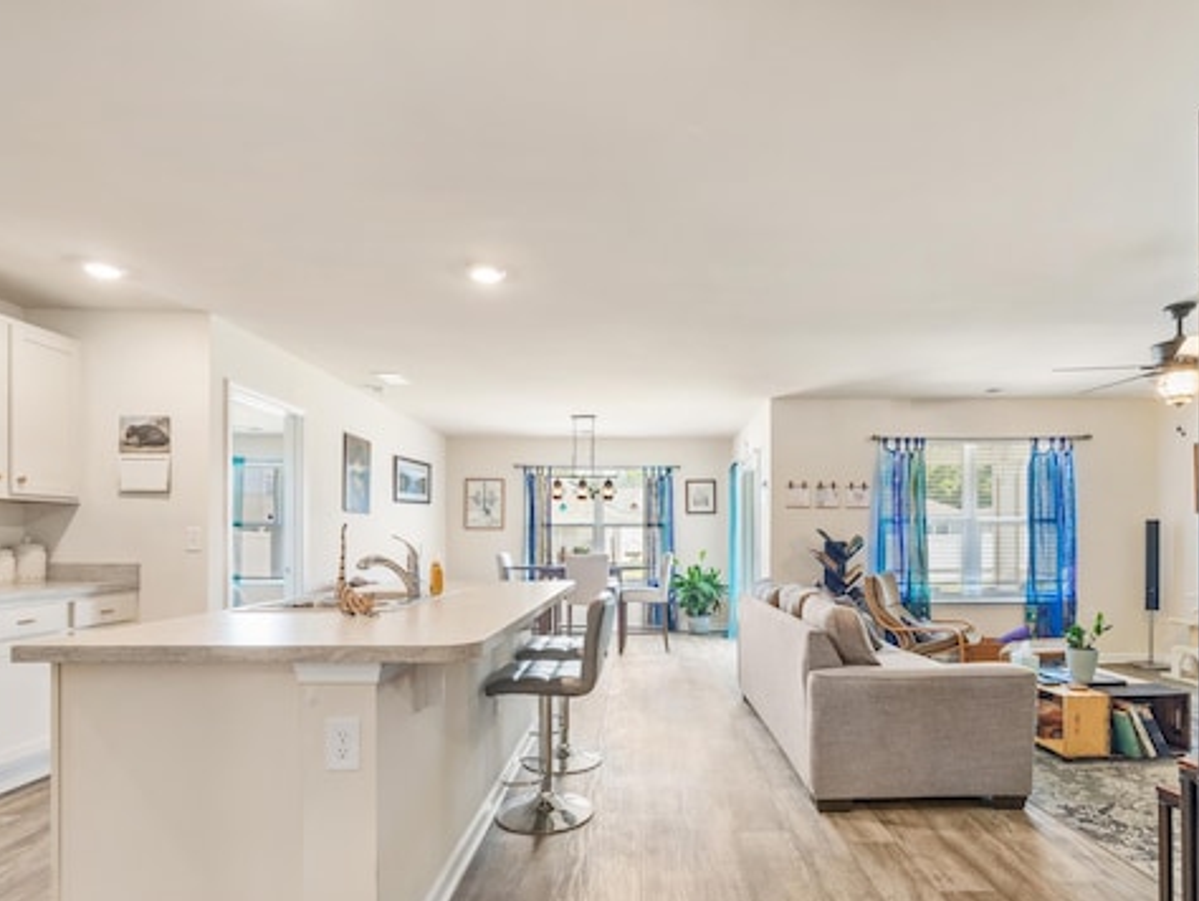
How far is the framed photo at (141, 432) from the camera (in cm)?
412.5
